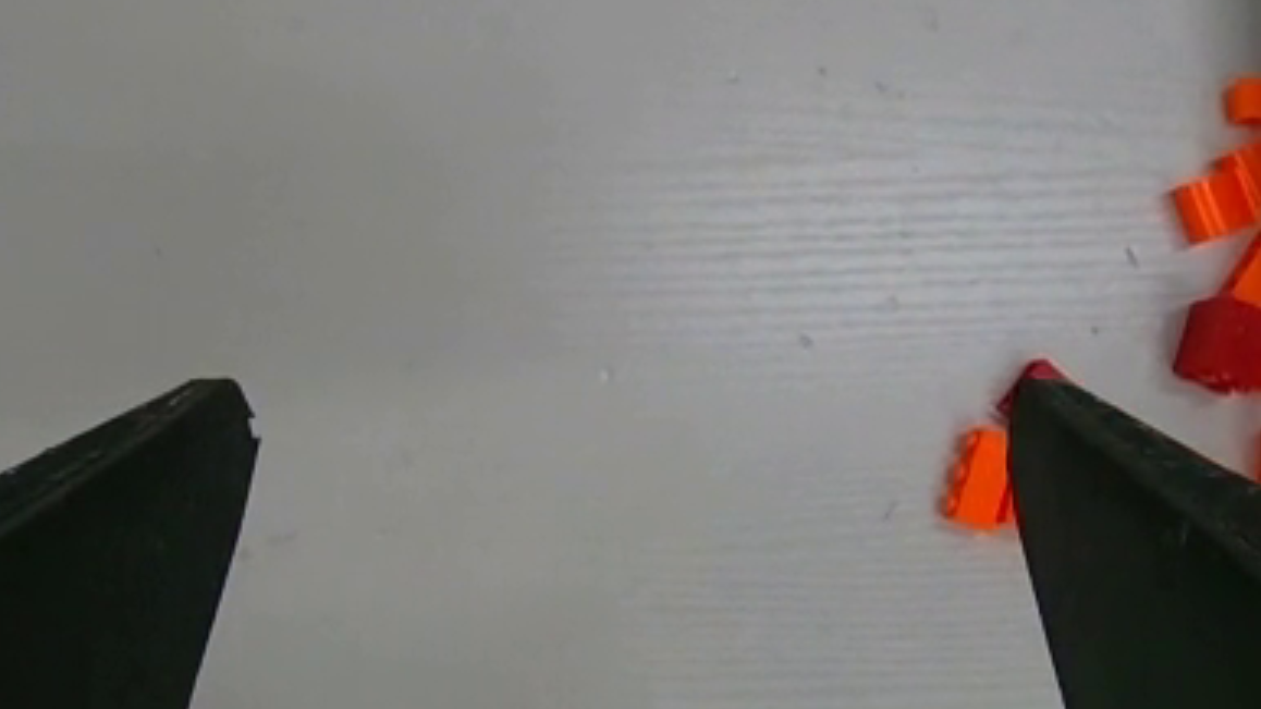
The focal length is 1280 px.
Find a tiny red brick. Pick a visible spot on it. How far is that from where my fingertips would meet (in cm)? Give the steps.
Where the fingertips would meet: pixel (618, 406), depth ≈ 14.9 cm
Tiny red brick: pixel (1223, 354), depth ≈ 31.3 cm
Forward = object depth - fingertip depth = 31.3 - 14.9 = 16.4 cm
Right of the fingertips ≈ 14.2 cm
Down from the fingertips ≈ 0.5 cm
Total distance = sqrt(forward^2 + right^2 + down^2) = sqrt(16.4^2 + 14.2^2 + 0.5^2) = 21.7 cm
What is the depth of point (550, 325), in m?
0.303
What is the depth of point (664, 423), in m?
0.303
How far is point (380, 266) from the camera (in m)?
0.299
